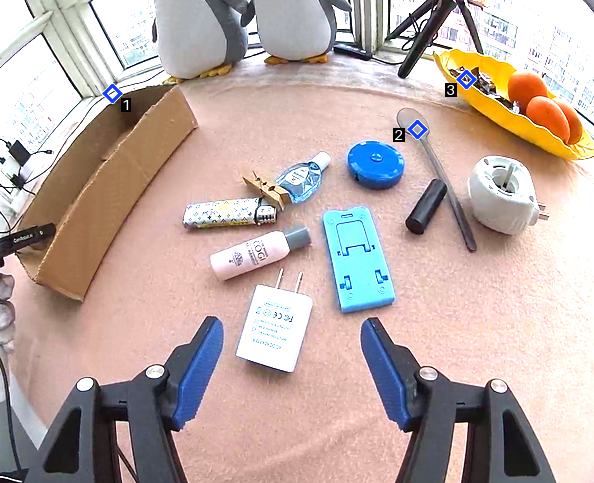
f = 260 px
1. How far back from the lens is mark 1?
48.0 centimeters
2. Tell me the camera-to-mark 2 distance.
23.5 centimeters
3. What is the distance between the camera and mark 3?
23.9 centimeters
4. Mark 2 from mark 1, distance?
72.8 centimeters
